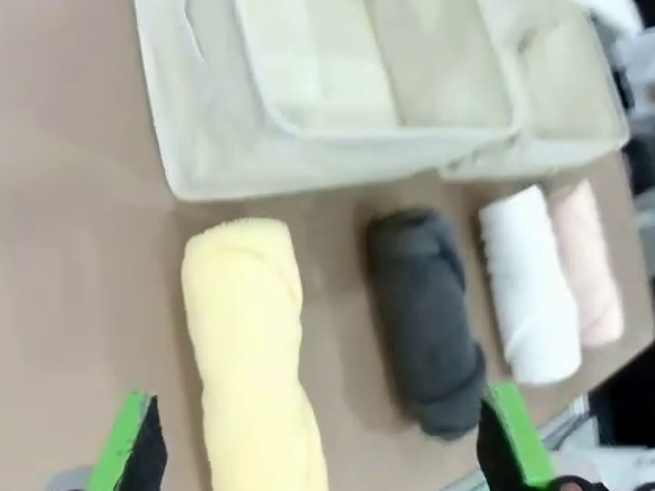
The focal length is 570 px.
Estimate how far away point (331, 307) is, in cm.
48.6
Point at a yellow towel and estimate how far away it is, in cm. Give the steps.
Position in the image: (251, 391)
Edge pixels: (202, 384), (297, 371)
Size in the image = sqrt((297 - 202)**2 + (384 - 371)**2) = 96 px
Real size ~ 6.4 cm
Depth = focal length * real size / size in the image = 570 * 6.4 / 96 = 38.0 cm
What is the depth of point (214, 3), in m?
0.336
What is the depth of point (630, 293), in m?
0.879
